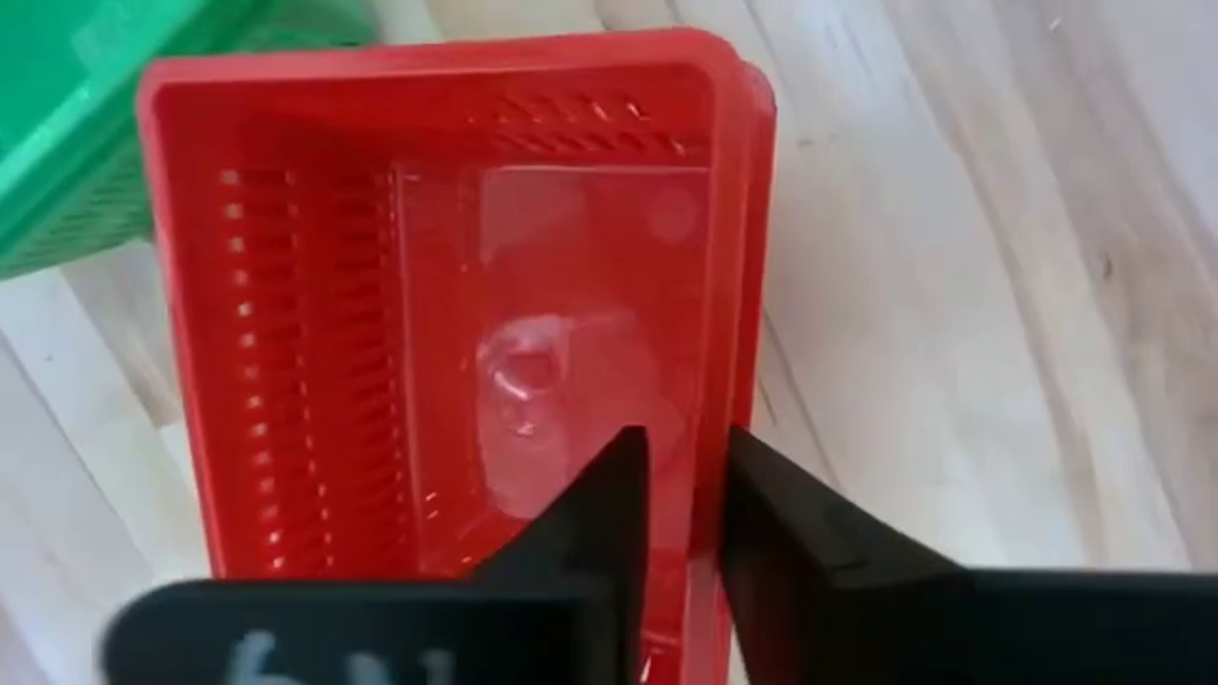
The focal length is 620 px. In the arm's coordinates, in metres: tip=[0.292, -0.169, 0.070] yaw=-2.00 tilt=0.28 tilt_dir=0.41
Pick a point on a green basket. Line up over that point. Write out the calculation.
Green basket: at (78, 44)
Spot straight below the gripper: (703, 379)
Error right in the image ~ -0.201 m
Error up in the image ~ 0.097 m
Image right, in the arm's axes = (cos(yaw), sin(yaw)) = (cos(-2.00), sin(-2.00)) = (-0.416, -0.909)
Image up, in the arm's axes = (-sin(yaw), cos(yaw)) = (0.909, -0.416)
Move = error right * image right + error up * image up = -0.201 * (-0.416, -0.909) + 0.097 * (0.909, -0.416) = (0.172, 0.142) m
New position = tip + move = (0.292, -0.169) + (0.172, 0.142) = (0.464, -0.027) m
Distance to move = sqrt(0.172**2 + 0.142**2) = 0.223 m
Lined up before the move (within 0.02 m)? 0.223 >= 0.02, so no
